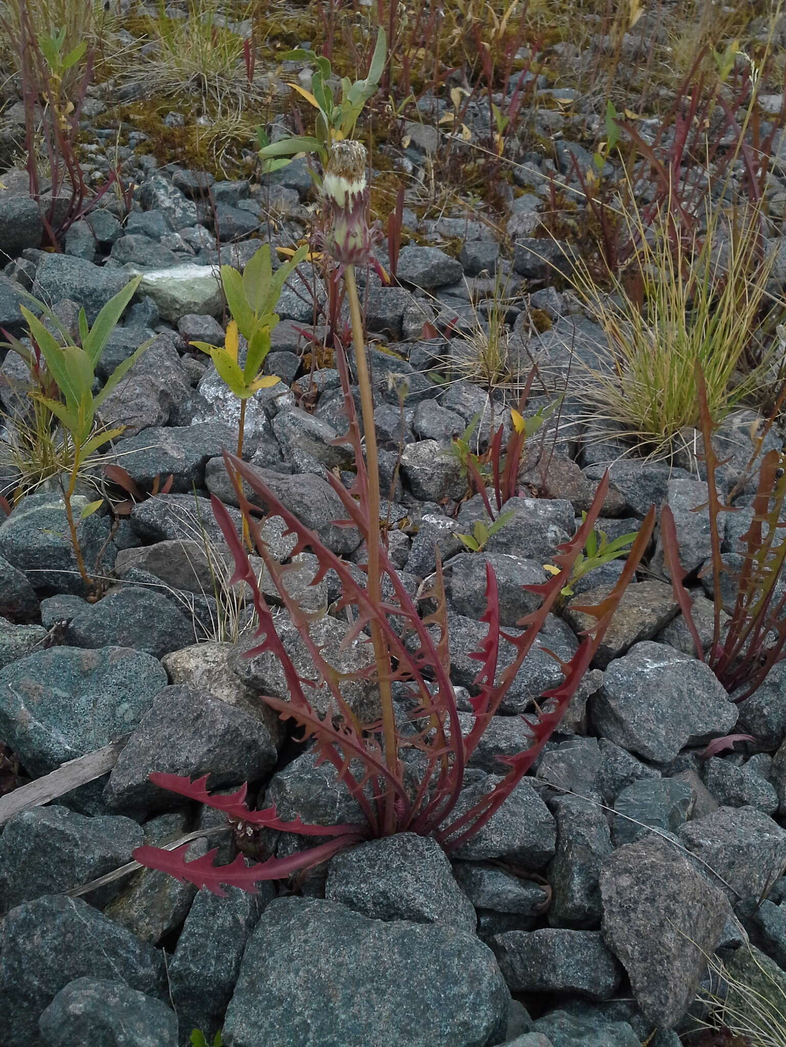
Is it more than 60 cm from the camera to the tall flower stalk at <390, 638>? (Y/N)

N

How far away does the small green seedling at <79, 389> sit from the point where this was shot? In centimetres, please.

Around 59.9 cm

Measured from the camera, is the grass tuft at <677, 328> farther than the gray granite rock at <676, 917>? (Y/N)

Y

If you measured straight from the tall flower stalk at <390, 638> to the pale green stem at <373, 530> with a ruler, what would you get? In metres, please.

Around 0.044 m

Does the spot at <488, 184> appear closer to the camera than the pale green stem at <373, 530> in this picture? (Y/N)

N

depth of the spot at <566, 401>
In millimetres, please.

Around 844 mm

